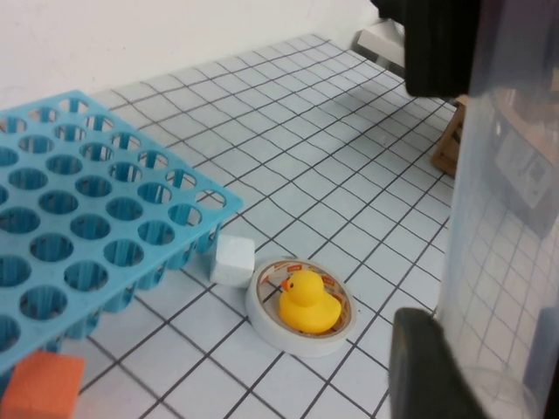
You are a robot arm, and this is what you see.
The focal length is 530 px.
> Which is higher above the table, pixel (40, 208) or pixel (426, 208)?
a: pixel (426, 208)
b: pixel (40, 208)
b: pixel (40, 208)
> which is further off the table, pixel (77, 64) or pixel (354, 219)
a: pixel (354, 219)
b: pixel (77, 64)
b: pixel (77, 64)
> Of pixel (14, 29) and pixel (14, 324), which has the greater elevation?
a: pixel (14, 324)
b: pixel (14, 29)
b: pixel (14, 29)
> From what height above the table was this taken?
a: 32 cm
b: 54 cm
a: 32 cm
